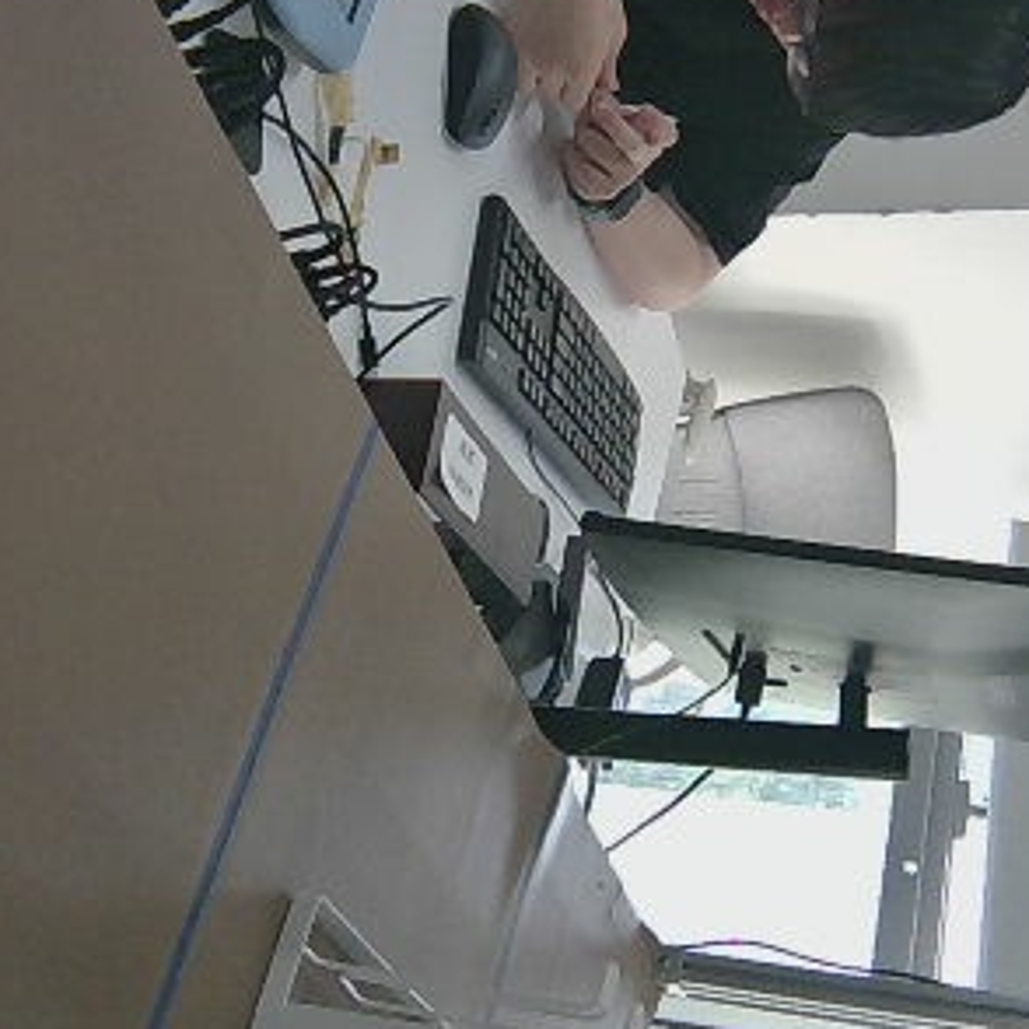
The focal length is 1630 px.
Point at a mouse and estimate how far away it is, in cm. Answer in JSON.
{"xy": [481, 54], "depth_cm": 120.3}
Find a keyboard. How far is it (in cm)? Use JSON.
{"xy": [537, 351], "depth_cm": 136.5}
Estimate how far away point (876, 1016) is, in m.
1.371
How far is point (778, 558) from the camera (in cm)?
105.7
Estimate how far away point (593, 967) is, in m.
1.302
